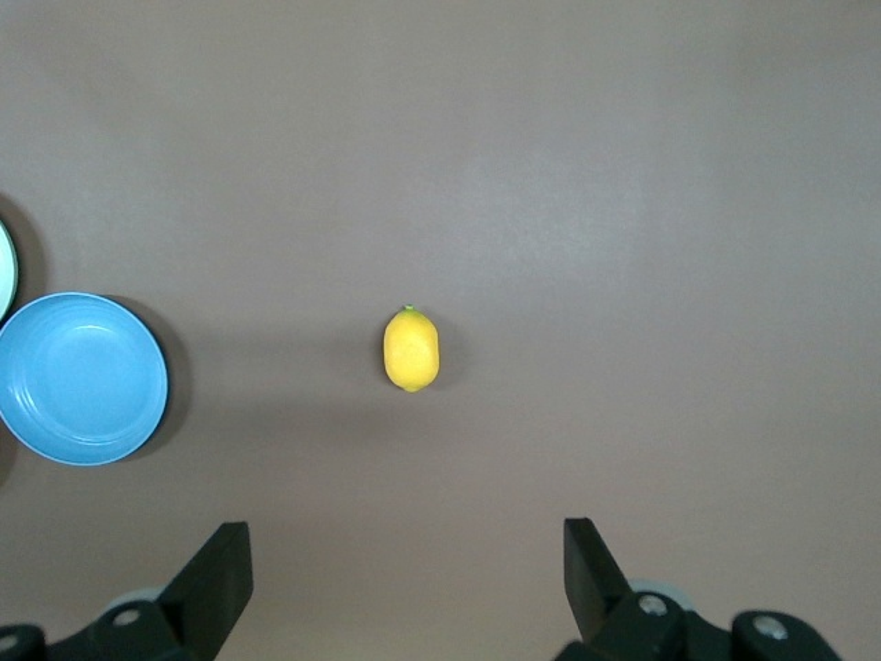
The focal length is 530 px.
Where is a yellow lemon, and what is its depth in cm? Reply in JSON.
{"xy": [410, 350], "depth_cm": 54.2}
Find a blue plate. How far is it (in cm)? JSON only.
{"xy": [81, 378], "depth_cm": 60.2}
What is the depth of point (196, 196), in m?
0.59
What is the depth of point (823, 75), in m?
0.57
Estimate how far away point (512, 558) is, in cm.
63.4
